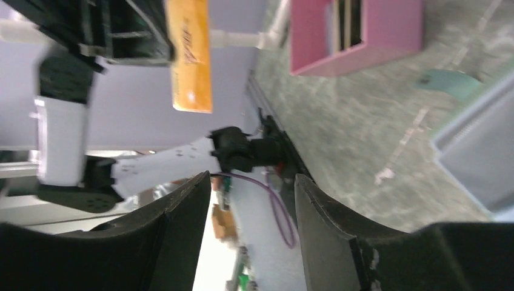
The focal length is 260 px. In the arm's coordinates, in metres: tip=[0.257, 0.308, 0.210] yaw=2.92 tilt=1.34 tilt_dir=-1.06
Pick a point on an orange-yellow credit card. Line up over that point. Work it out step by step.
Orange-yellow credit card: at (195, 62)
Where the gripper would land: (465, 163)
Gap right in the image ≈ -0.065 m
Gap up in the image ≈ 0.078 m
Image right, in the arm's axes = (cos(yaw), sin(yaw)) = (cos(2.92), sin(2.92)) = (-0.976, 0.220)
Image up, in the arm's axes = (-sin(yaw), cos(yaw)) = (-0.220, -0.976)
Move = gap right · image right + gap up · image up = -0.065 · (-0.976, 0.220) + 0.078 · (-0.220, -0.976) = (0.046, -0.090) m
Goal = tip + move = (0.257, 0.308) + (0.046, -0.090) = (0.303, 0.218) m
Distance to move = √(0.046² + (-0.090)²) = 0.101 m
Lined up already (within 0.02 m)? 0.101 ≥ 0.02, so no
